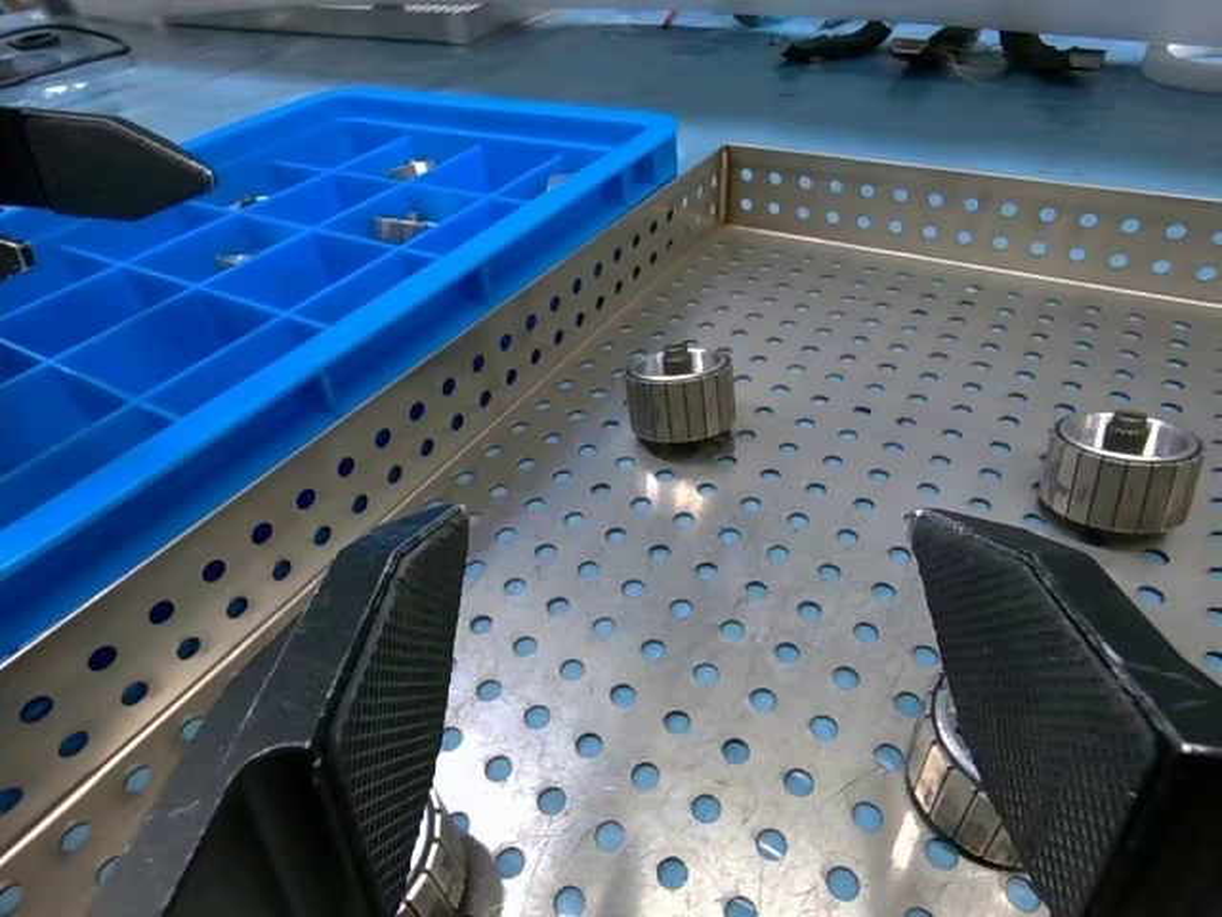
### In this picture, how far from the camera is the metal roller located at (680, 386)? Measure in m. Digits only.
0.237

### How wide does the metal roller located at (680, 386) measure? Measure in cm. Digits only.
3.5

